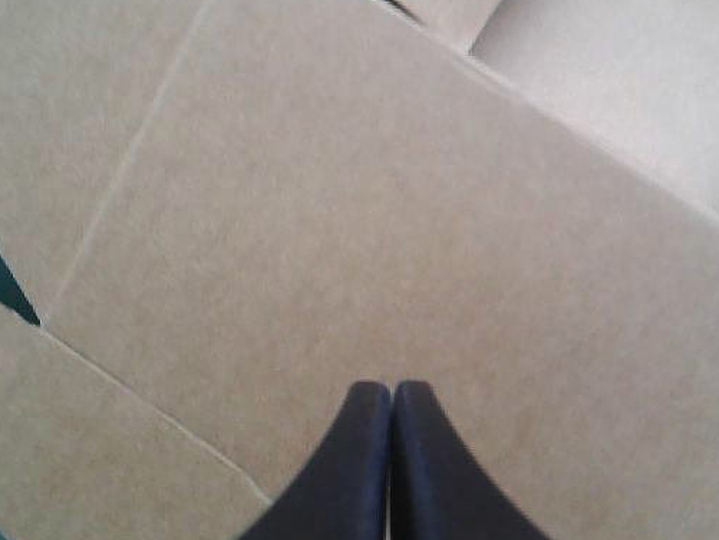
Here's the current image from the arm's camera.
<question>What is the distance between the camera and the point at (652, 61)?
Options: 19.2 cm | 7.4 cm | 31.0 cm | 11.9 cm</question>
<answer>31.0 cm</answer>
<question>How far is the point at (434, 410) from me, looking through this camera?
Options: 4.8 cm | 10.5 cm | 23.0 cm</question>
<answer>10.5 cm</answer>
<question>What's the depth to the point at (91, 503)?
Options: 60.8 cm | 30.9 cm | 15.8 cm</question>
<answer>30.9 cm</answer>
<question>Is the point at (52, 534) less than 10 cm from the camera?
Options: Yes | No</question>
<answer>No</answer>
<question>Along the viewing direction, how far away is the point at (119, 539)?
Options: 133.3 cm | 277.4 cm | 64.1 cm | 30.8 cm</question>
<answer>30.8 cm</answer>
